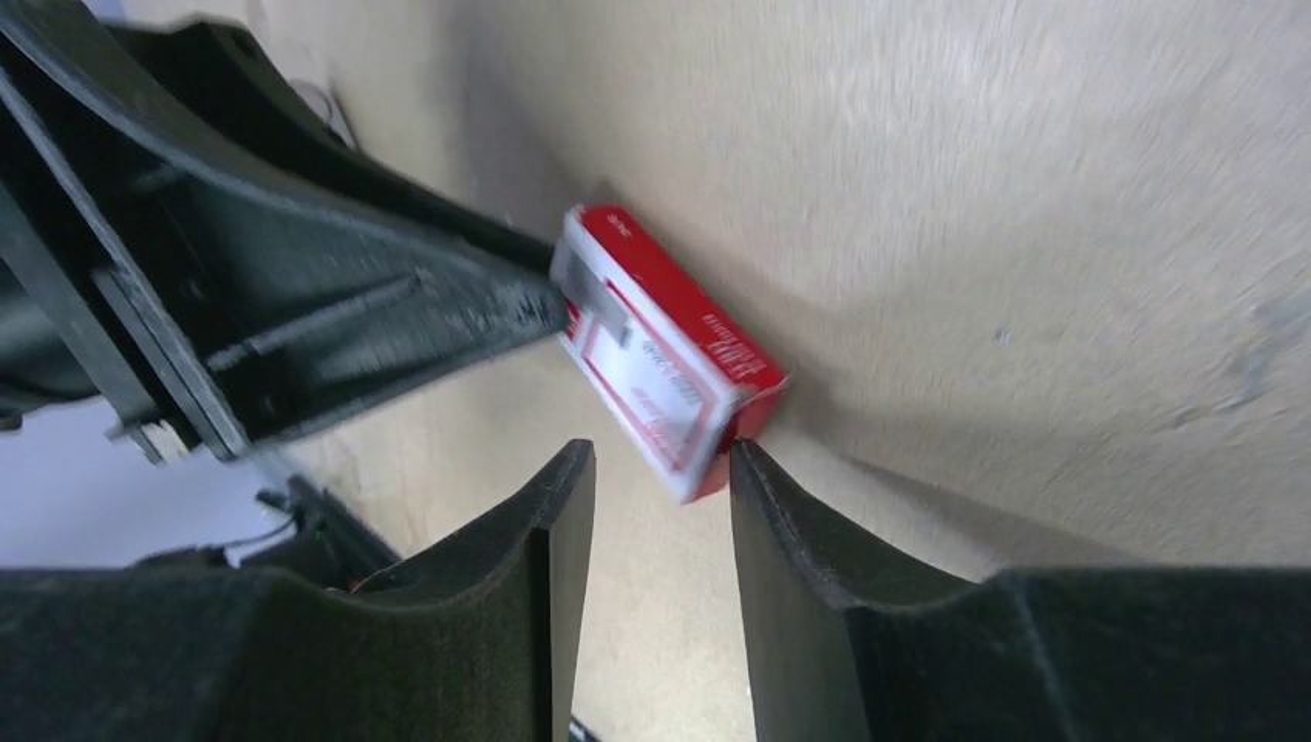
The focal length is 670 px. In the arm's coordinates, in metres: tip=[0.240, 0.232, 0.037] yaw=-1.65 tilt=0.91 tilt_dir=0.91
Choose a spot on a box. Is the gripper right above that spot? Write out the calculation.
Box: pixel (690, 382)
Spot straight below the gripper: (684, 439)
Error right in the picture ≈ 0.001 m
Error up in the picture ≈ 0.014 m
Picture right, in the arm's axes = (cos(yaw), sin(yaw)) = (cos(-1.65), sin(-1.65)) = (-0.079, -0.997)
Picture up, in the arm's axes = (-sin(yaw), cos(yaw)) = (0.997, -0.079)
Move = error right × picture right + error up × picture up = 0.001 × (-0.079, -0.997) + 0.014 × (0.997, -0.079) = (0.014, -0.002) m
Target = tip + move = (0.240, 0.232) + (0.014, -0.002) = (0.254, 0.230) m
Distance to move = √(0.014² + (-0.002)²) = 0.014 m
Lined up (within 0.02 m)? 0.014 < 0.02, so yes
